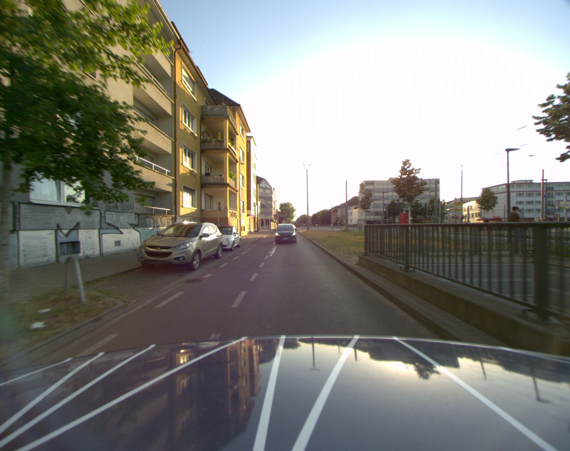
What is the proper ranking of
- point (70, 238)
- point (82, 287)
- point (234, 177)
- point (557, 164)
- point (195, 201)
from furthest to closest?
point (234, 177) → point (195, 201) → point (70, 238) → point (557, 164) → point (82, 287)

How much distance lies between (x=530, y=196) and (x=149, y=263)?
4536 inches

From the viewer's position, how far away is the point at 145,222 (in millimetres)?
12694

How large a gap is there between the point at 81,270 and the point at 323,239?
16485mm

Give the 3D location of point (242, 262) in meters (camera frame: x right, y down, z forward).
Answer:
(-1.91, 1.69, 9.82)

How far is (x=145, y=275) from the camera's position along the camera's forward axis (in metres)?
7.07

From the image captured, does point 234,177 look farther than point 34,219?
Yes

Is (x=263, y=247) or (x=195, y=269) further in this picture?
(x=263, y=247)

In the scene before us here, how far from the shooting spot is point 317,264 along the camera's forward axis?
891 centimetres

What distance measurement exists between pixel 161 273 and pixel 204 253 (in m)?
1.55

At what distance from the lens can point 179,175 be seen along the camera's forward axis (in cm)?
1668

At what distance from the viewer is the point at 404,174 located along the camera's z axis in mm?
16430

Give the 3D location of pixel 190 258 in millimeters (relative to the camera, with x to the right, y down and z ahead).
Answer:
(-3070, 1063, 7062)

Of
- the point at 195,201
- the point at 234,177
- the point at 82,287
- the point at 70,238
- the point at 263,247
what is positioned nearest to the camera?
the point at 82,287

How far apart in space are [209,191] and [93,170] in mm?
20108

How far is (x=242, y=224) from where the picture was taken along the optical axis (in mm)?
27561

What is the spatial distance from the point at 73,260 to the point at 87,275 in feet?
9.36

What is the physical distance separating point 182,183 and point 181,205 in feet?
5.79

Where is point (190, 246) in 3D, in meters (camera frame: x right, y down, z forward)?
(-3.16, 0.70, 7.30)

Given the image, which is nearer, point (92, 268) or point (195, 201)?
point (92, 268)

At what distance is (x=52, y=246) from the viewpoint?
7626 mm

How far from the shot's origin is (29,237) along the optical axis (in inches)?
274

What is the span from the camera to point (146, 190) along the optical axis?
4.22 metres
